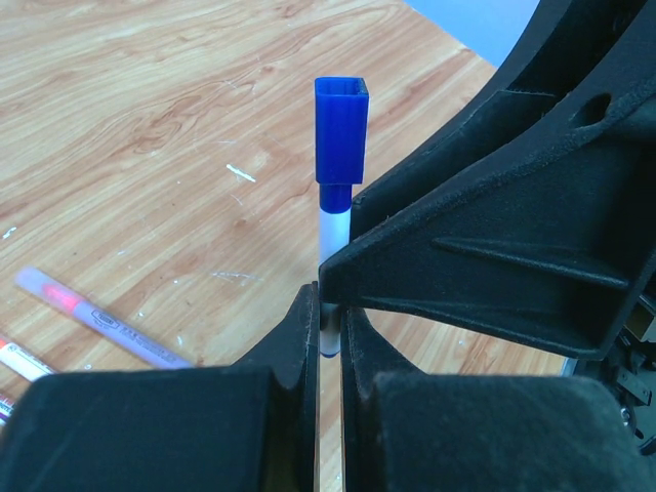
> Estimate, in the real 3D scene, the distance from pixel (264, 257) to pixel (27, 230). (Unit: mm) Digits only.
152
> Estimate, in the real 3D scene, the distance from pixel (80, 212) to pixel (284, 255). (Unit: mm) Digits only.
141
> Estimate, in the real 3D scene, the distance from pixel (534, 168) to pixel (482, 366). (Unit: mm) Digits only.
239
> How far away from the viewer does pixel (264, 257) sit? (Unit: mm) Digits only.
290
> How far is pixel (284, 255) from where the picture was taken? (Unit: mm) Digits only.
295
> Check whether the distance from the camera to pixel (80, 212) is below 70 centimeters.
yep
